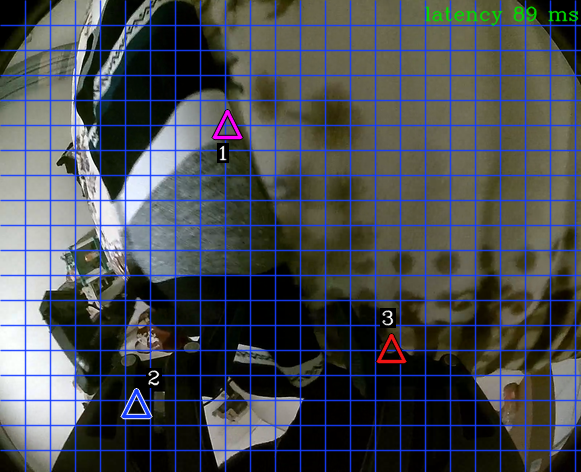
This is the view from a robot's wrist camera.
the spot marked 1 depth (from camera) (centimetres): 8.3
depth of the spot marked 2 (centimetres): 4.6
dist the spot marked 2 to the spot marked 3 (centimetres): 9.2
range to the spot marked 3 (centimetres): 7.2
